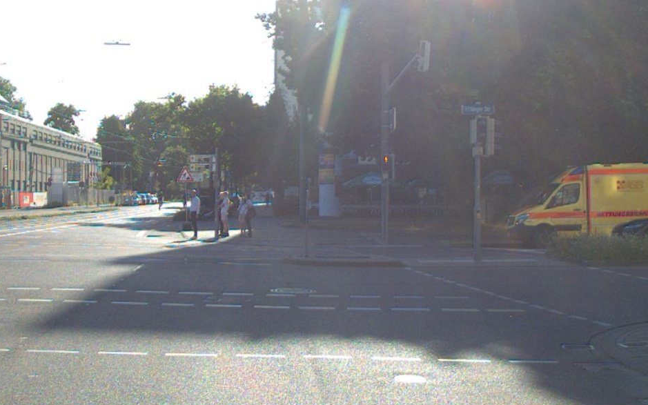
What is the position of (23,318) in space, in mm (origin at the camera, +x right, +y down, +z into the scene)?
(-3783, 1392, 13950)

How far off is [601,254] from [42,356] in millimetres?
16421

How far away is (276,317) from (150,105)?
65634mm

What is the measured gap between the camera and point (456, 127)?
144ft

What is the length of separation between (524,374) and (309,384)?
215cm

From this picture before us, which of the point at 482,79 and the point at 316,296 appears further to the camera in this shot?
the point at 482,79

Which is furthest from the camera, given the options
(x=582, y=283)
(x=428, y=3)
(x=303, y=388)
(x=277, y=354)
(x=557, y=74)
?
(x=428, y=3)

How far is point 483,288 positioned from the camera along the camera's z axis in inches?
768

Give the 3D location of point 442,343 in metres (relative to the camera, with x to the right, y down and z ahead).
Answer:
(1.32, 1.50, 12.46)

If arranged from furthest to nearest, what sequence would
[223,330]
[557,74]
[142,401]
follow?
[557,74] → [223,330] → [142,401]

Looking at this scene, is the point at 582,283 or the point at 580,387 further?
the point at 582,283

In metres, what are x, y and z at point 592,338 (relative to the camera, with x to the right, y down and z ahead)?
(3.15, 1.52, 13.17)

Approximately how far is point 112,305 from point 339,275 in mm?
6953

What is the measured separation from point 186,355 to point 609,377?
4.07 metres

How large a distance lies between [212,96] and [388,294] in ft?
191

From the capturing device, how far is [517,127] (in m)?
44.5

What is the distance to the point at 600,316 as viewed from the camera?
15.5 meters

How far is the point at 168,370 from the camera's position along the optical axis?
1009 centimetres

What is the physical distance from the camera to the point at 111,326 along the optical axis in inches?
530

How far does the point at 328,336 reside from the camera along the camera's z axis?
42.5ft

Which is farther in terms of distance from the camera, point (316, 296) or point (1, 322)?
point (316, 296)

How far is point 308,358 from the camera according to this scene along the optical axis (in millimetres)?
11153

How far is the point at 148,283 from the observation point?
19.4 metres
